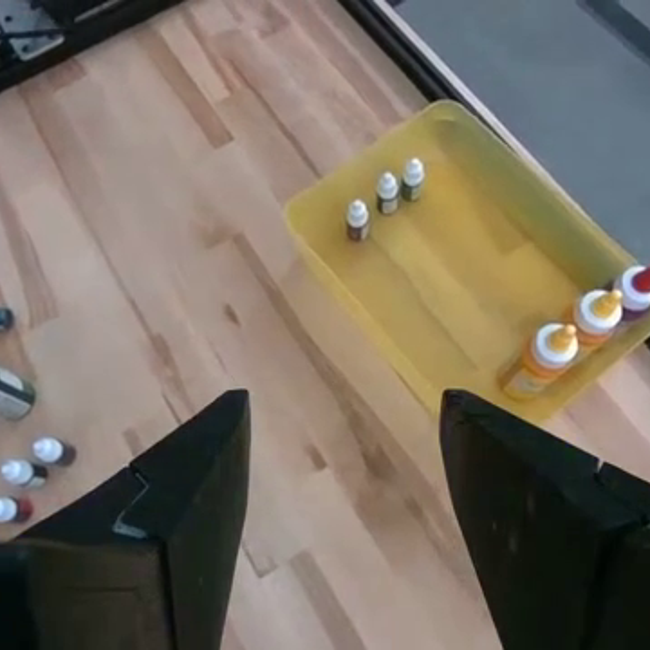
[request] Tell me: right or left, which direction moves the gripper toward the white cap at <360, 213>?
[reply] Right.
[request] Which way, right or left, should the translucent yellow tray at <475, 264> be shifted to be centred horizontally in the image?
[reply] Left.
